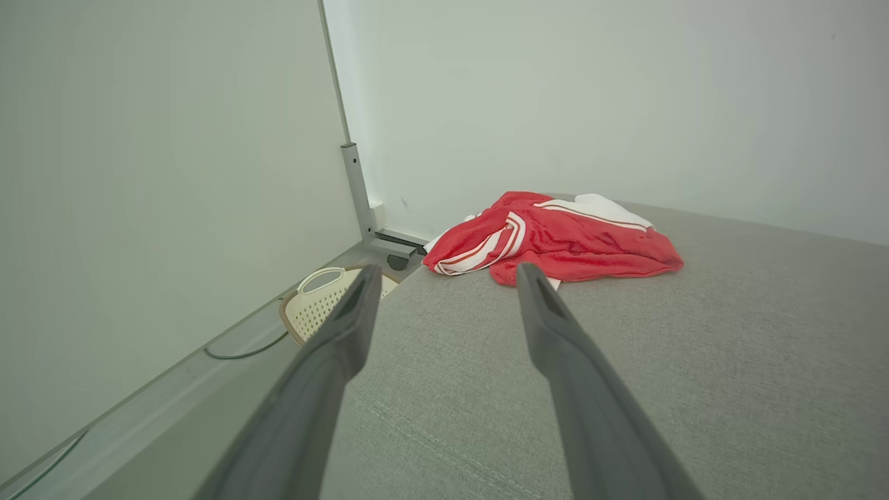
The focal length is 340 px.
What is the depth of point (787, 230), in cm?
41.3
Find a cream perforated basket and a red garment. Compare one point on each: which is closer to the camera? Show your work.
Cream perforated basket: at (307, 306), depth ~ 75.8 cm
Red garment: at (587, 240), depth ~ 39.1 cm
Compare the depths: 39.1 < 75.8
Closer: red garment
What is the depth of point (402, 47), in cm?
81.0
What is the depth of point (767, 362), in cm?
25.5
